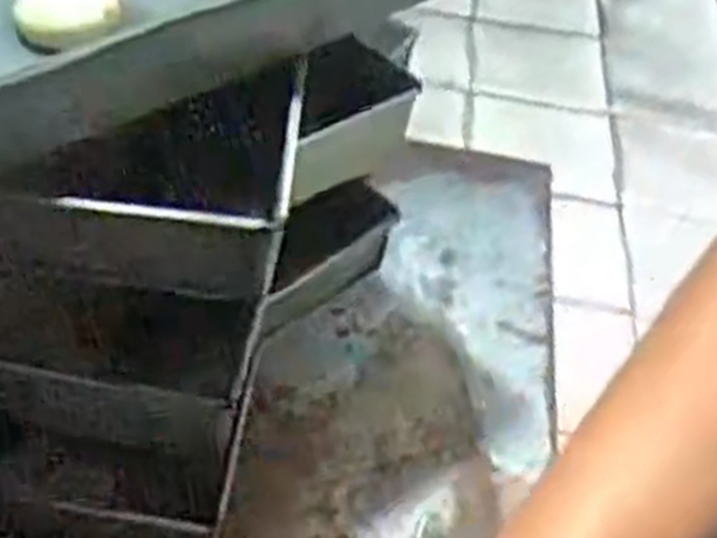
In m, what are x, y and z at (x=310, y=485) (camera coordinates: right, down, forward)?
(-0.034, 0.156, 0.790)

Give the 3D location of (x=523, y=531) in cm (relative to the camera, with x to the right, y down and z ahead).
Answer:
(5.8, 9.3, 40.0)

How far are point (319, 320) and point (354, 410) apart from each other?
8.6cm

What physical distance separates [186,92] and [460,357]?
39.7 cm

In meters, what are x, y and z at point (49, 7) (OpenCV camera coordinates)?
(-0.167, -0.142, 0.587)

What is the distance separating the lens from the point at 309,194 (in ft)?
2.437

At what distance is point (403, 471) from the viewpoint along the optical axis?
0.816 metres

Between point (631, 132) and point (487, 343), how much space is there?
197.1cm

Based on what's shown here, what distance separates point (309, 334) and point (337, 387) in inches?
2.14

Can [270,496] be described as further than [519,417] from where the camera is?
No

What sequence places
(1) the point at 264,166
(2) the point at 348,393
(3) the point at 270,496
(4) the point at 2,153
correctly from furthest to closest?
1. (2) the point at 348,393
2. (3) the point at 270,496
3. (1) the point at 264,166
4. (4) the point at 2,153

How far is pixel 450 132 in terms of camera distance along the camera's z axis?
2964 mm

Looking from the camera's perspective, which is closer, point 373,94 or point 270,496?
point 373,94

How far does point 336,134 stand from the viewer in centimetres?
70.5

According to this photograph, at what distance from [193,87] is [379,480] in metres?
0.345

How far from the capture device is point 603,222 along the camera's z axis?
243.2 cm

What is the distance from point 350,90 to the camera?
2.248 feet

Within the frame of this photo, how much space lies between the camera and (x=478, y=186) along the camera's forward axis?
107.3cm

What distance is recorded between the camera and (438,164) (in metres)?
1.072

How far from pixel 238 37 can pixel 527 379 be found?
42.8cm

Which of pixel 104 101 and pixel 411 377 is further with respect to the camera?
pixel 411 377

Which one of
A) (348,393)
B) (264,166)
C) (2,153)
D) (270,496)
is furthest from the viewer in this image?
(348,393)

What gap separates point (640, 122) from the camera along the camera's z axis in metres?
2.824
